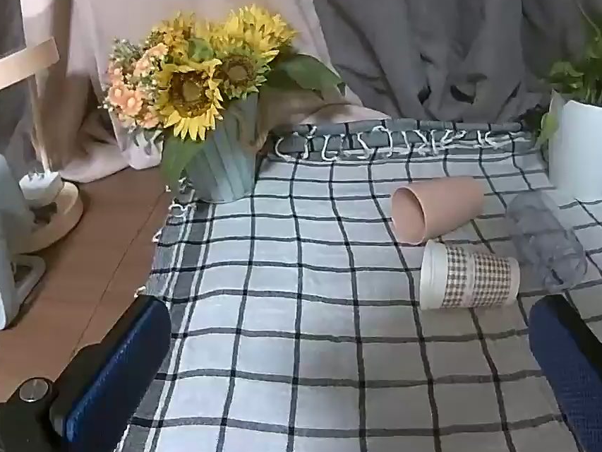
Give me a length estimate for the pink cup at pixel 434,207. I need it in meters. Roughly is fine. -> 0.13
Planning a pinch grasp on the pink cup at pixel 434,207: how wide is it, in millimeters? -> 68
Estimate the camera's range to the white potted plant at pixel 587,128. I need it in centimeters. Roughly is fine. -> 53
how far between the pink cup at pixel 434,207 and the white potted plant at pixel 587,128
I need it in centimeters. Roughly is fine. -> 25
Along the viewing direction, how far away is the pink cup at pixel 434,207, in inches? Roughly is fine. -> 20
